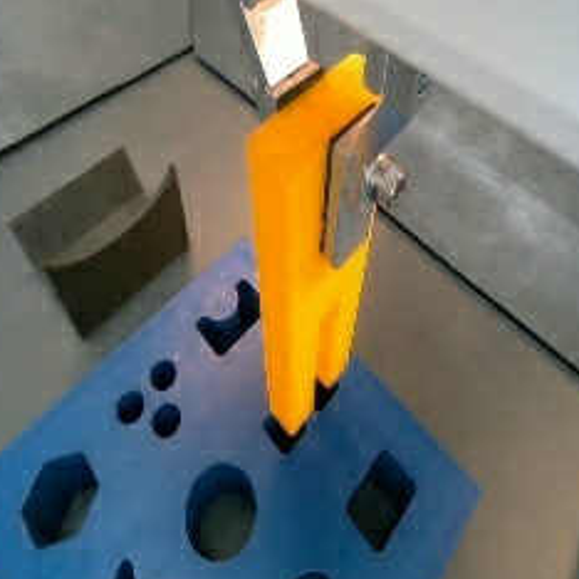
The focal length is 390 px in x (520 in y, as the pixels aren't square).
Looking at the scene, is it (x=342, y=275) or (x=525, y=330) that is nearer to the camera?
(x=342, y=275)

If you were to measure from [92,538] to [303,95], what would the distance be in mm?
216

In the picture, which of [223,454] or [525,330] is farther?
[525,330]

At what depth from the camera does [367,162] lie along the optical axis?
111 mm

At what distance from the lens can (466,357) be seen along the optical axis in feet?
1.125

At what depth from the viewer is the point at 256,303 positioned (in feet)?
1.040

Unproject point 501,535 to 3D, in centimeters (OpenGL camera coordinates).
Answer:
(15.3, -13.4, -27.6)

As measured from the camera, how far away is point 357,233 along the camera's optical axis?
0.136m

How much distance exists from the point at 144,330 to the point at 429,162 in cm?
29.9

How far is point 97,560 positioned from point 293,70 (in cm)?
21.9

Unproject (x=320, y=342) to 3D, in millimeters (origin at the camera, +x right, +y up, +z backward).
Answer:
(17, -21, -208)

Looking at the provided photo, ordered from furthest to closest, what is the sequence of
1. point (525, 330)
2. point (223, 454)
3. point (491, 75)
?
point (525, 330)
point (223, 454)
point (491, 75)

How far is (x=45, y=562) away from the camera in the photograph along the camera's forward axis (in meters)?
0.215

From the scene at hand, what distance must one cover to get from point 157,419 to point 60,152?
323 mm

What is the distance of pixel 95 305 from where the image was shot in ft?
1.089

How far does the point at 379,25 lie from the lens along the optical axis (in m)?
0.076

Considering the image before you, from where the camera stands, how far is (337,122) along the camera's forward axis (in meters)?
0.121

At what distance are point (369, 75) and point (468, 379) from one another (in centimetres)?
28.2

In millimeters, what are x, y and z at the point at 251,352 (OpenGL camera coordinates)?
(-28, -34, -282)

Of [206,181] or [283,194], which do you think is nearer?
[283,194]

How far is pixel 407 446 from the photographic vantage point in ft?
0.830

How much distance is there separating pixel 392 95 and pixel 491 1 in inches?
1.71

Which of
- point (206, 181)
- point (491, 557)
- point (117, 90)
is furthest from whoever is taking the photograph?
point (117, 90)
